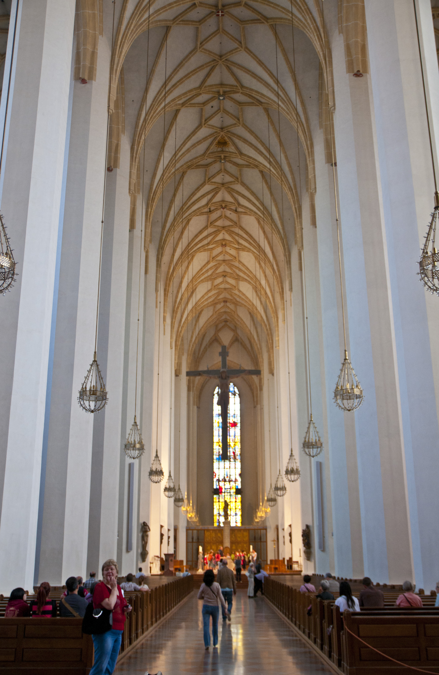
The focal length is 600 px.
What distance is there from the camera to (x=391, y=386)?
11.2 metres

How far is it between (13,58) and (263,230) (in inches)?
667

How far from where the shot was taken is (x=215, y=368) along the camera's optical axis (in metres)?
42.2

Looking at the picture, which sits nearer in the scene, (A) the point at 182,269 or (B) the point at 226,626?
(B) the point at 226,626

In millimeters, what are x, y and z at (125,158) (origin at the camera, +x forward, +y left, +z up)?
(17469, 2741, 5210)

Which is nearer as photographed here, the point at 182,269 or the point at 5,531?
the point at 5,531

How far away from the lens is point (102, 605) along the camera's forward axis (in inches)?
176

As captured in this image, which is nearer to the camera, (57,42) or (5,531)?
(5,531)

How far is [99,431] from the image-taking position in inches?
560

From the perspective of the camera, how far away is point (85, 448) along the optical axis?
11.3 meters

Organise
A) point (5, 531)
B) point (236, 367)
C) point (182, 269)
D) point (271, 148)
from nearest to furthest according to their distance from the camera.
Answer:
1. point (5, 531)
2. point (271, 148)
3. point (182, 269)
4. point (236, 367)

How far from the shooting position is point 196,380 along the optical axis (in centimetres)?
4131

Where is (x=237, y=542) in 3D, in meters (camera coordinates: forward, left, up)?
(36.84, -1.11, -12.61)

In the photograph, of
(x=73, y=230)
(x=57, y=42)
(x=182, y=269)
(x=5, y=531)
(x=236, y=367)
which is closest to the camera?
(x=5, y=531)

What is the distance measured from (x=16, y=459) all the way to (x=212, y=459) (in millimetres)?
34743

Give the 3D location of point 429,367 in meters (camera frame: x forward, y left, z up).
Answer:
(7.98, -2.79, -0.40)

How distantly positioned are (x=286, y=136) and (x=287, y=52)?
3414mm

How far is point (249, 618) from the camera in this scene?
11984mm

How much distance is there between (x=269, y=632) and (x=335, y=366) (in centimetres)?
689

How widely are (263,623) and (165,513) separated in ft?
53.0

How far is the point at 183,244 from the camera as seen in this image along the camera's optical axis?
1104 inches

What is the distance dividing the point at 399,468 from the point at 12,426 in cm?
671

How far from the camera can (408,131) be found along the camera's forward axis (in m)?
8.81
